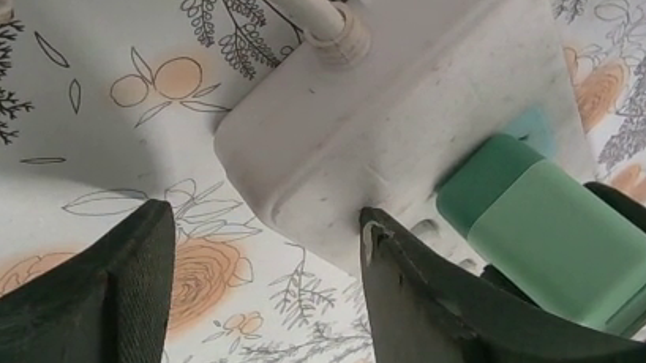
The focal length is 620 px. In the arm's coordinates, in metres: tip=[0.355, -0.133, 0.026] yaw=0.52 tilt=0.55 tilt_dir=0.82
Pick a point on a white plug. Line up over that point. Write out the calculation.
White plug: pixel (323, 144)
Spot straight below the gripper: (264, 216)
Error right in the picture ≈ 0.009 m
Error up in the picture ≈ 0.027 m
Picture right, in the arm's axes = (cos(yaw), sin(yaw)) = (cos(0.52), sin(0.52)) = (0.868, 0.497)
Picture up, in the arm's axes = (-sin(yaw), cos(yaw)) = (-0.497, 0.868)
Move = error right * picture right + error up * picture up = 0.009 * (0.868, 0.497) + 0.027 * (-0.497, 0.868) = (-0.006, 0.028) m
Target = tip + move = (0.355, -0.133) + (-0.006, 0.028) = (0.349, -0.105) m
Distance to move = sqrt((-0.006)^2 + 0.028^2) = 0.029 m
Lined up before moving (within 0.02 m)? 0.029 >= 0.02, so no
